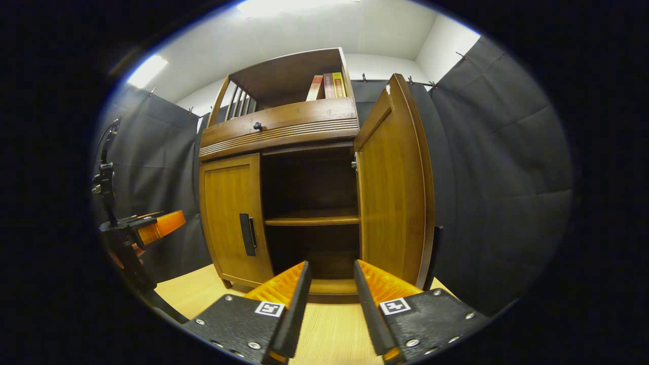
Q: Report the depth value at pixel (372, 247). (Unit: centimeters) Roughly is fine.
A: 28
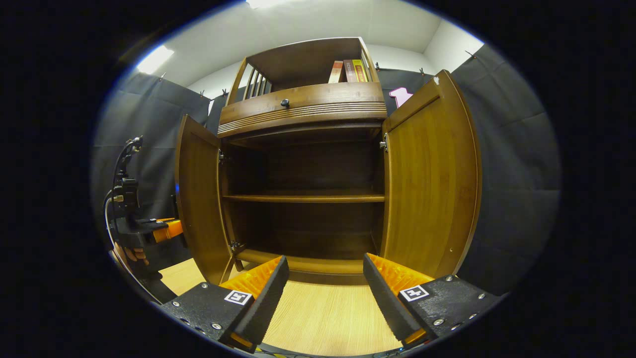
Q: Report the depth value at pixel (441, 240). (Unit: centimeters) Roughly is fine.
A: 14
